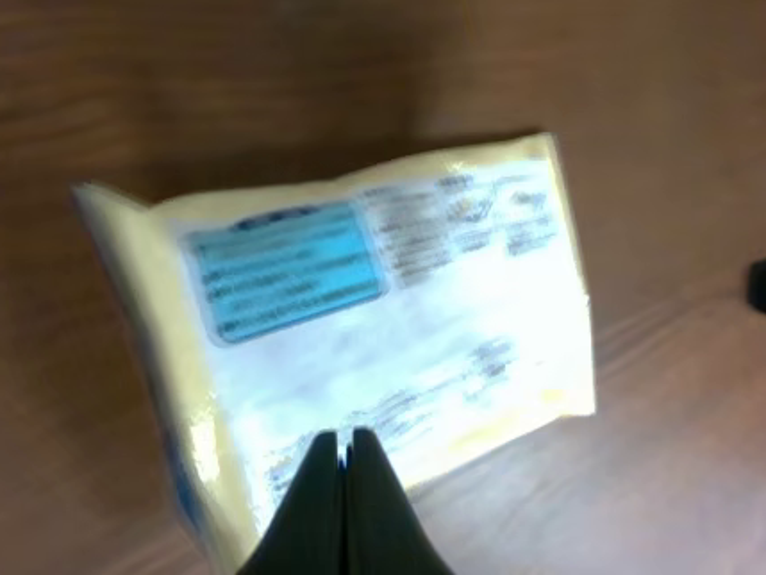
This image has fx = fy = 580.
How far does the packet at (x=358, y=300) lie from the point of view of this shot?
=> 0.188 meters
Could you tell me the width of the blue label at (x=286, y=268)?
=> 0.033 meters
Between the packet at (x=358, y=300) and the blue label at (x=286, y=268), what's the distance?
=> 0.028 meters
